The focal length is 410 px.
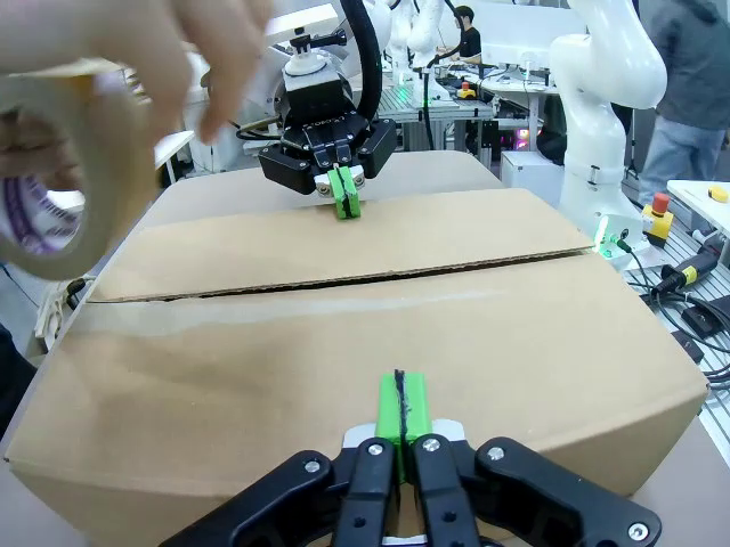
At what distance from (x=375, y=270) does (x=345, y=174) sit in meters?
0.105

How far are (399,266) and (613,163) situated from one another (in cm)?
55.6

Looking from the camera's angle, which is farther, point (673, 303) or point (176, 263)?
point (673, 303)

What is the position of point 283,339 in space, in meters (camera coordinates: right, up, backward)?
(-0.040, -0.030, -0.203)

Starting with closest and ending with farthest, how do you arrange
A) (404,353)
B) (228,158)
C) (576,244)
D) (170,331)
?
1. (404,353)
2. (170,331)
3. (576,244)
4. (228,158)

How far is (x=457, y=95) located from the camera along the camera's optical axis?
2103 mm

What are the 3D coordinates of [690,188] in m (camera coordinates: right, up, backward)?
(0.830, 0.229, -0.791)

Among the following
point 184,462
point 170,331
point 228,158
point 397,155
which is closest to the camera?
point 184,462

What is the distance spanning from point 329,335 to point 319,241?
0.095 meters

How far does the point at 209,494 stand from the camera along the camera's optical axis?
0.132 metres

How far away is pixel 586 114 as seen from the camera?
578mm

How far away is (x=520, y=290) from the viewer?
8.80 inches

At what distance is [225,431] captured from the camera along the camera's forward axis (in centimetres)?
15.7

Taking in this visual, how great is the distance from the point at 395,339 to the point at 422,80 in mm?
2230

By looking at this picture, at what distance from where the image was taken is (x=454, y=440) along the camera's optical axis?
10.7cm

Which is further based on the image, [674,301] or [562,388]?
[674,301]

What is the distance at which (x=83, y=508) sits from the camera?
5.74 inches

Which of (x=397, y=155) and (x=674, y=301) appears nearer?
(x=674, y=301)

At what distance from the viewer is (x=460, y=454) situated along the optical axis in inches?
3.93

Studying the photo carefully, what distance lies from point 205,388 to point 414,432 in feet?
0.359

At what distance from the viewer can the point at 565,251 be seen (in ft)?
0.827

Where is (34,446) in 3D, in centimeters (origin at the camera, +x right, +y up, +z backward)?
(-15.8, -8.1, -14.2)

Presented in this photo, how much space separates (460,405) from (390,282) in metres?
0.094
